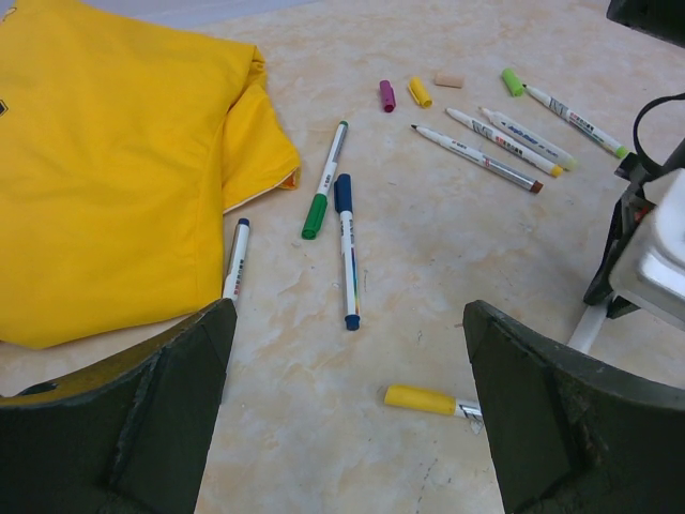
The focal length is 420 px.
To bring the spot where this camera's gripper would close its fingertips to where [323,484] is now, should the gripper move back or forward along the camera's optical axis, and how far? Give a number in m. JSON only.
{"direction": "forward", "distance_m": 0.079}

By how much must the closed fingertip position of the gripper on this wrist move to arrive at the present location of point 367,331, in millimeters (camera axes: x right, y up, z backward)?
(12, -31, -135)

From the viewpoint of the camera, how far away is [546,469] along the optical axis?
0.087 m

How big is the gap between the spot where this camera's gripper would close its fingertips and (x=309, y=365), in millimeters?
131

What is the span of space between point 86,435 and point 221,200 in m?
0.272

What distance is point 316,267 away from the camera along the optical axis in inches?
12.28

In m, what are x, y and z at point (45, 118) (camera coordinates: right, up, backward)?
(-0.214, 0.099, -0.293)

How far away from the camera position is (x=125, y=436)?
7.9 centimetres

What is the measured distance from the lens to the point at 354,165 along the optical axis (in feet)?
1.243

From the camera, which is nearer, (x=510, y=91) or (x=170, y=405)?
(x=170, y=405)

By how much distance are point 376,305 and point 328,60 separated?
0.322 meters

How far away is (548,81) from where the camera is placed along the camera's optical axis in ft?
1.575

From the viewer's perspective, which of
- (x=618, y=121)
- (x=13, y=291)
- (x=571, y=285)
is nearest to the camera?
(x=13, y=291)

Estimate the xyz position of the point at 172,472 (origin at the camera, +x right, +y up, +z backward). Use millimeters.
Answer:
(-42, -51, -99)

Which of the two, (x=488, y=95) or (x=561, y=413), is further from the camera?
(x=488, y=95)

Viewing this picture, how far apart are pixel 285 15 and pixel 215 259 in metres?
0.401

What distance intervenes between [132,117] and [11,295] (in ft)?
0.508

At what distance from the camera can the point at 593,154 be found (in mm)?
407

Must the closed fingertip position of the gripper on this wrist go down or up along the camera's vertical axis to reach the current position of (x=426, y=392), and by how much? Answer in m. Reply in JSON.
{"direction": "down", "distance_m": 0.062}

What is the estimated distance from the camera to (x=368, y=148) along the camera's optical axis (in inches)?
15.51

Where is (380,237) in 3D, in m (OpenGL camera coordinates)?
(0.026, 0.016, -0.332)

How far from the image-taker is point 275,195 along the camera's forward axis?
1.154 ft

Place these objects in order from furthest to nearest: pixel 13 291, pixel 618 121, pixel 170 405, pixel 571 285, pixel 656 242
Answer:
pixel 618 121
pixel 571 285
pixel 13 291
pixel 656 242
pixel 170 405

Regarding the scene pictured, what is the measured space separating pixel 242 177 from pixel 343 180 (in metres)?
0.082

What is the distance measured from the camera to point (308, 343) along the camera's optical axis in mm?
277

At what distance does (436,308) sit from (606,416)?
232mm

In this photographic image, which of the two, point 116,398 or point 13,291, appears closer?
point 116,398
